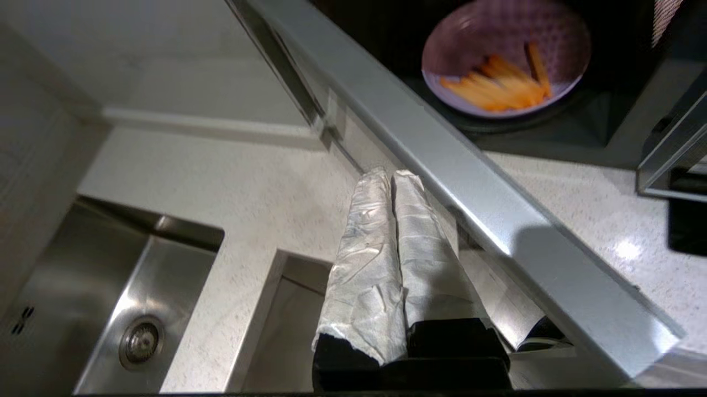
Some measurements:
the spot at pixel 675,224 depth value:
40.5 cm
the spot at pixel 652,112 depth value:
32.6 cm
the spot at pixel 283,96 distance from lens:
49.9 cm
